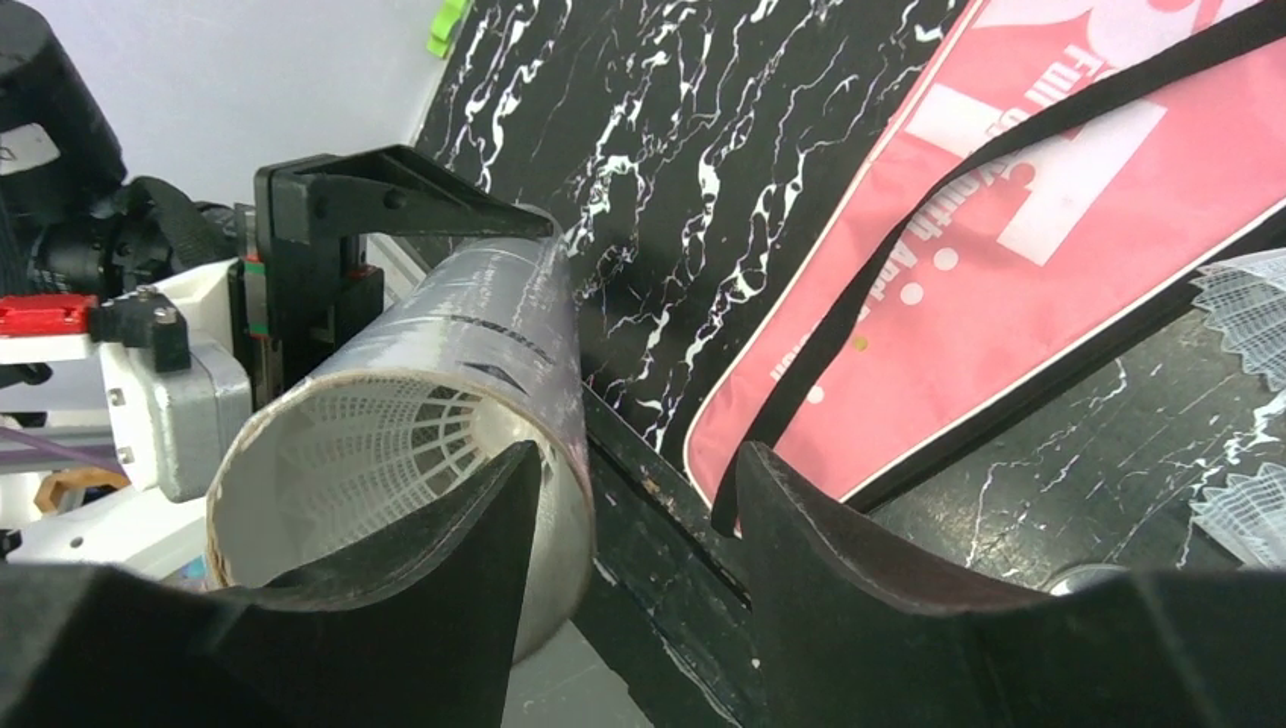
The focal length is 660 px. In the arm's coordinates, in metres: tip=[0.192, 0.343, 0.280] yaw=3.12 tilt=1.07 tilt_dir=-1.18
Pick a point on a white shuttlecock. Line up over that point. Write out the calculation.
White shuttlecock: pixel (1239, 516)
Going straight down, the gripper lands at: (915, 436)
Error right in the picture ~ 0.130 m
Error up in the picture ~ -0.033 m
Picture right, in the arm's axes = (cos(yaw), sin(yaw)) = (cos(3.12), sin(3.12)) = (-1.000, 0.022)
Picture up, in the arm's axes = (-sin(yaw), cos(yaw)) = (-0.022, -1.000)
Move = error right * picture right + error up * picture up = 0.130 * (-1.000, 0.022) + (-0.033) * (-0.022, -1.000) = (-0.129, 0.036) m
Goal = tip + move = (0.192, 0.343) + (-0.129, 0.036) = (0.063, 0.379) m
Distance to move = sqrt((-0.129)**2 + 0.036**2) = 0.134 m
Lined up already (within 0.02 m)? 0.134 >= 0.02, so no
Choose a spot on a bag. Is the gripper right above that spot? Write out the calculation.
Bag: pixel (1122, 178)
Going straight down, the gripper lands at: (915, 436)
Error right in the picture ~ 0.095 m
Error up in the picture ~ 0.119 m
Picture right, in the arm's axes = (cos(yaw), sin(yaw)) = (cos(3.12), sin(3.12)) = (-1.000, 0.022)
Picture up, in the arm's axes = (-sin(yaw), cos(yaw)) = (-0.022, -1.000)
Move = error right * picture right + error up * picture up = 0.095 * (-1.000, 0.022) + 0.119 * (-0.022, -1.000) = (-0.098, -0.117) m
Goal = tip + move = (0.192, 0.343) + (-0.098, -0.117) = (0.094, 0.226) m
Distance to move = sqrt((-0.098)**2 + (-0.117)**2) = 0.153 m
Lined up (within 0.02 m)? 0.153 >= 0.02, so no
